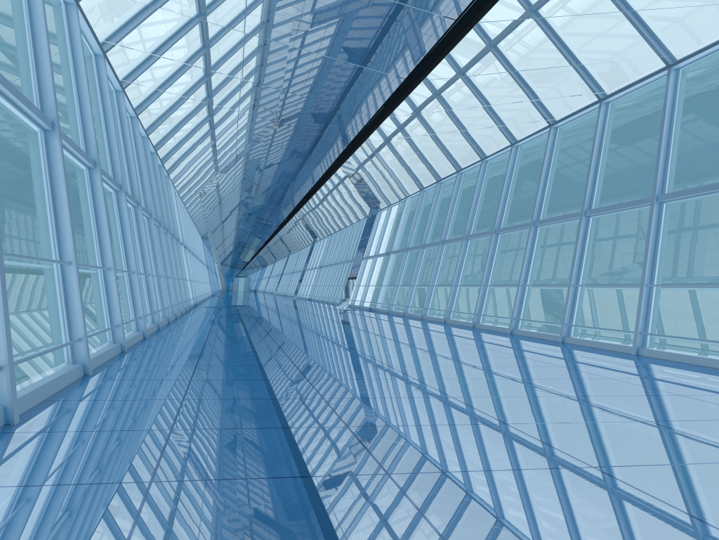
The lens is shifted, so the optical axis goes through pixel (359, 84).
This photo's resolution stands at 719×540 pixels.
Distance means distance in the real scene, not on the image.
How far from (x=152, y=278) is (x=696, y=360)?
8.80m

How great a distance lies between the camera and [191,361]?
6.35 m

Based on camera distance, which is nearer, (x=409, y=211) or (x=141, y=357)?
(x=141, y=357)

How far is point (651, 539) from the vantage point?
2.00 m

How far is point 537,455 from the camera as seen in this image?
118 inches

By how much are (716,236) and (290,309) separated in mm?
34453

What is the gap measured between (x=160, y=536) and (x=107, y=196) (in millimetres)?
18471

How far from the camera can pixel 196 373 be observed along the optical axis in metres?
5.54

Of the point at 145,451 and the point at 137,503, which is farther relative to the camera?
the point at 145,451

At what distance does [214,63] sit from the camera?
30.9ft

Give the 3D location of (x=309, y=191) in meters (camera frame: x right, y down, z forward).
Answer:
(-1.60, 3.40, 18.91)

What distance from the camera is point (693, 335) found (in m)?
38.8

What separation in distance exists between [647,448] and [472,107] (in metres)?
7.49

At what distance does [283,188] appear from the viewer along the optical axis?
1869 cm

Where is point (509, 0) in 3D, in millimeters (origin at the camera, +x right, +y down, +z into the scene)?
(1519, -851, 6023)

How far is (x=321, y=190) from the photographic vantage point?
59.1ft

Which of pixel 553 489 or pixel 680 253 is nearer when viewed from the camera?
pixel 553 489

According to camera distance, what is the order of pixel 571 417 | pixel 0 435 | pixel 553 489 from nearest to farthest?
pixel 553 489 < pixel 0 435 < pixel 571 417

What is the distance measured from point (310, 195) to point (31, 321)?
30.7ft

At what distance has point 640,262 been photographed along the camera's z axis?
38913 millimetres

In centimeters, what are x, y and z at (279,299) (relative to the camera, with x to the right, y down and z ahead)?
(-528, 1426, 3942)

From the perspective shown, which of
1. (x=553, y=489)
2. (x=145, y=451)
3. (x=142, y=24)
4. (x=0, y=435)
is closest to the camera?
(x=553, y=489)

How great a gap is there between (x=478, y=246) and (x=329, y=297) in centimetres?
908
